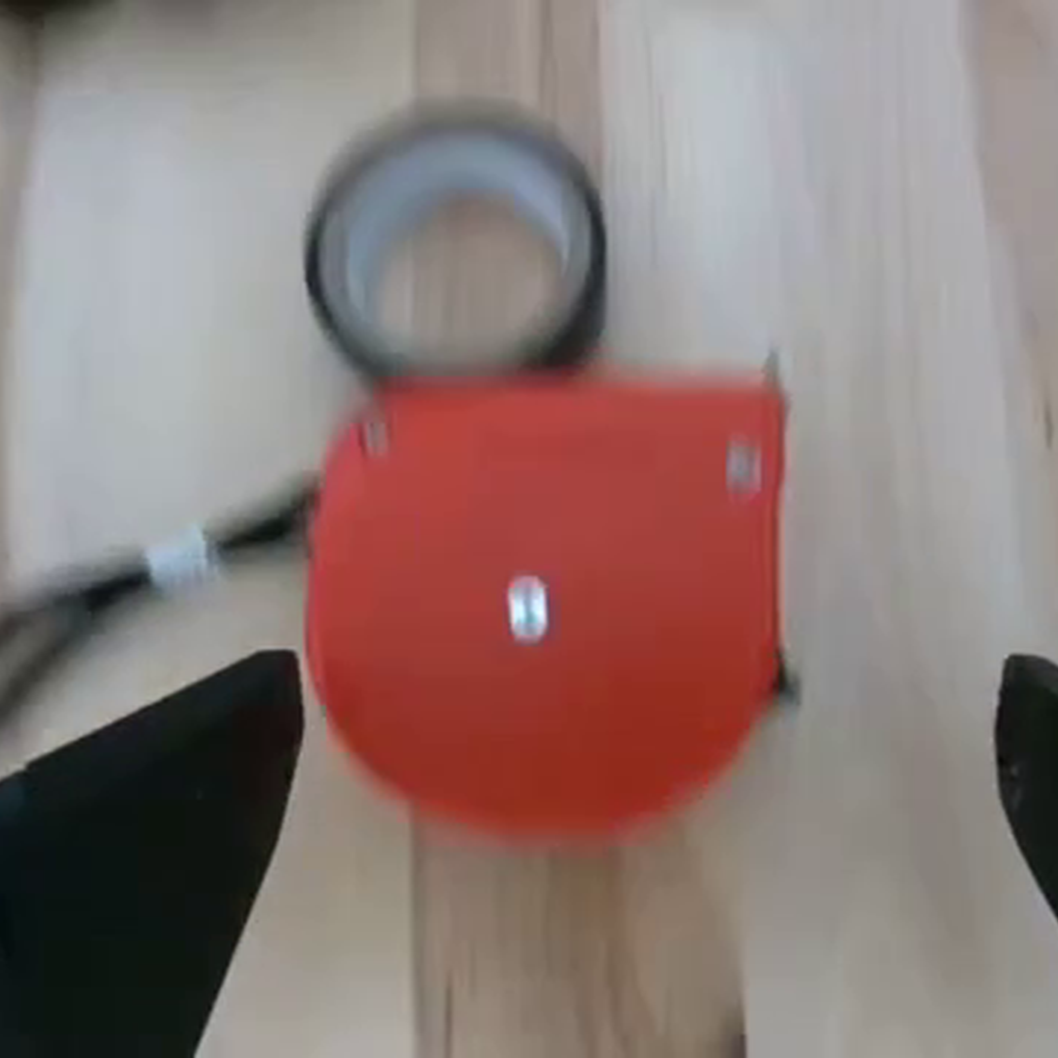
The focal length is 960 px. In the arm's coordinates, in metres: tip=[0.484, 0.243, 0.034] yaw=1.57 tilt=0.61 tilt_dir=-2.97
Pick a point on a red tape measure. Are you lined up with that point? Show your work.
Red tape measure: pixel (539, 601)
Where the gripper would land if lowered straight down: (658, 706)
Error right in the picture ~ -0.014 m
Error up in the picture ~ 0.013 m
Picture right, in the arm's axes = (cos(yaw), sin(yaw)) = (cos(1.57), sin(1.57)) = (0.001, 1.000)
Picture up, in the arm's axes = (-sin(yaw), cos(yaw)) = (-1.000, 0.001)
Move = error right * picture right + error up * picture up = -0.014 * (0.001, 1.000) + 0.013 * (-1.000, 0.001) = (-0.013, -0.014) m
Target = tip + move = (0.484, 0.243) + (-0.013, -0.014) = (0.471, 0.229) m
Distance to move = sqrt((-0.013)**2 + (-0.014)**2) = 0.019 m
Lined up (within 0.02 m)? 0.019 < 0.02, so yes
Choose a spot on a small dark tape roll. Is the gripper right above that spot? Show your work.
Small dark tape roll: pixel (459, 265)
Where the gripper would land if lowered straight down: (658, 706)
Error right in the picture ~ -0.029 m
Error up in the picture ~ 0.068 m
Picture right, in the arm's axes = (cos(yaw), sin(yaw)) = (cos(1.57), sin(1.57)) = (0.001, 1.000)
Picture up, in the arm's axes = (-sin(yaw), cos(yaw)) = (-1.000, 0.001)
Move = error right * picture right + error up * picture up = -0.029 * (0.001, 1.000) + 0.068 * (-1.000, 0.001) = (-0.068, -0.029) m
Target = tip + move = (0.484, 0.243) + (-0.068, -0.029) = (0.416, 0.214) m
Distance to move = sqrt((-0.068)**2 + (-0.029)**2) = 0.074 m
Lined up (within 0.02 m)? 0.074 >= 0.02, so no
